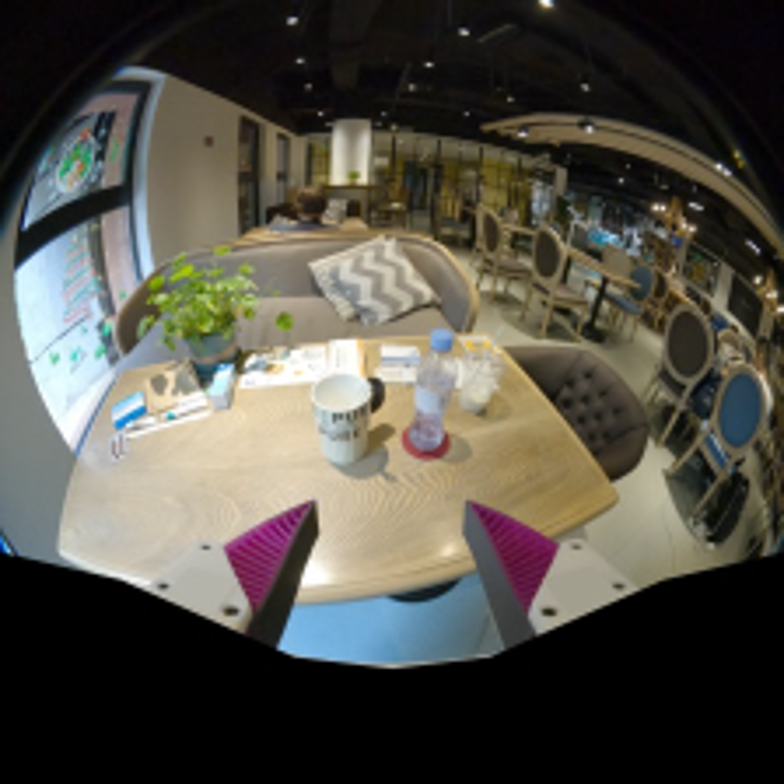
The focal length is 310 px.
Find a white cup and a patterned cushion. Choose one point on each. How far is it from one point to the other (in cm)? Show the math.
White cup: pixel (344, 435), depth ≈ 45.0 cm
Patterned cushion: pixel (383, 288), depth ≈ 139.1 cm
Offset across the image ≈ 54.8 cm
Depth offset = 139.1 − 45.0 = 94.1 cm
Straight-line distance = √(offset across the image² + depth offset²) = √(54.8² + 94.1²) = 108.9 cm
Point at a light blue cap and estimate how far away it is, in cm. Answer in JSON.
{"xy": [439, 337], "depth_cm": 41.7}
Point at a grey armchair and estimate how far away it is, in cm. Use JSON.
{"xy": [600, 407], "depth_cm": 87.2}
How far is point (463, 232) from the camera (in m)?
5.704
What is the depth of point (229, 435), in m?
0.526
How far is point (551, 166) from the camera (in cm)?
478.2
